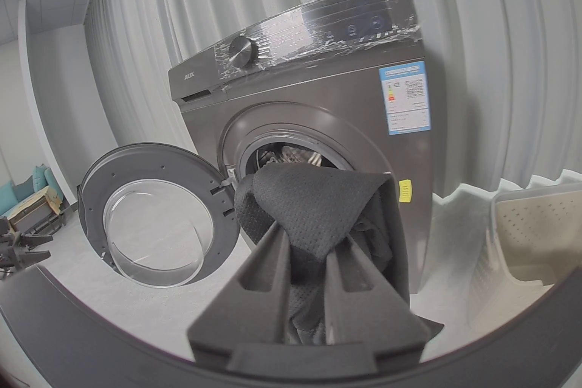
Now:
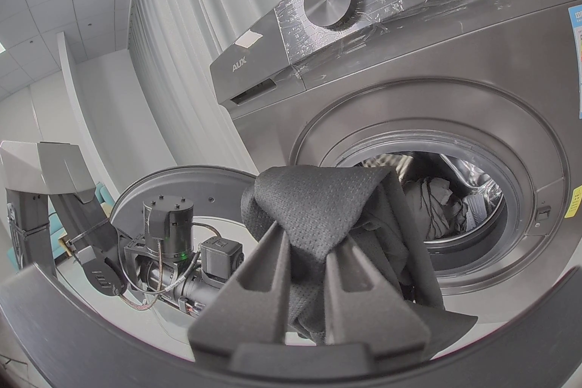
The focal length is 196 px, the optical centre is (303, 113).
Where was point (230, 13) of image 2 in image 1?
[190, 13]
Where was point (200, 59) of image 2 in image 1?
[155, 47]
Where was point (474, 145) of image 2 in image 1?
[319, 141]
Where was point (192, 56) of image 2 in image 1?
[148, 44]
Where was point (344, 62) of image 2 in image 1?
[248, 87]
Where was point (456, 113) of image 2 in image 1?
[308, 123]
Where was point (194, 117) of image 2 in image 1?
[144, 103]
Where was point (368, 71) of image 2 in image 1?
[260, 94]
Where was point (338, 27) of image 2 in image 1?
[245, 68]
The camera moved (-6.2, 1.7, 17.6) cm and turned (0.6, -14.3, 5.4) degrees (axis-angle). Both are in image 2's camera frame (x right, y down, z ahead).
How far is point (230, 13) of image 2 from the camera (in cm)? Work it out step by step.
Match in image 1: (190, 13)
Lens distortion: too large to triangulate
Depth by eye ~ 99.3 cm
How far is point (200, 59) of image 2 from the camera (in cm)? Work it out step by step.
Match in image 1: (155, 47)
Lens distortion: too large to triangulate
Depth by eye ~ 136.1 cm
